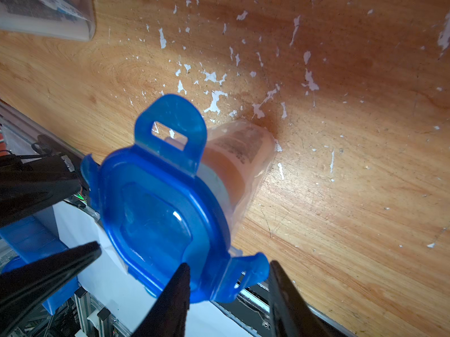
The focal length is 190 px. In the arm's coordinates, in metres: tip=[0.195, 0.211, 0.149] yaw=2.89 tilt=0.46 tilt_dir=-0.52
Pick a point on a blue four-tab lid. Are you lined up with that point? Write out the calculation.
Blue four-tab lid: at (148, 199)
Where the gripper would land: (236, 262)
Error right in the image ≈ -0.045 m
Error up in the image ≈ 0.030 m
Image right, in the arm's axes = (cos(yaw), sin(yaw)) = (cos(2.89), sin(2.89)) = (-0.969, 0.249)
Image up, in the arm's axes = (-sin(yaw), cos(yaw)) = (-0.249, -0.969)
Move = error right × image right + error up × image up = -0.045 × (-0.969, 0.249) + 0.030 × (-0.249, -0.969) = (0.036, -0.040) m
Goal = tip + move = (0.195, 0.211) + (0.036, -0.040) = (0.231, 0.171) m
Length of the move = √(0.036² + (-0.040)²) = 0.054 m
Lined up (within 0.02 m)? 0.054 ≥ 0.02, so no
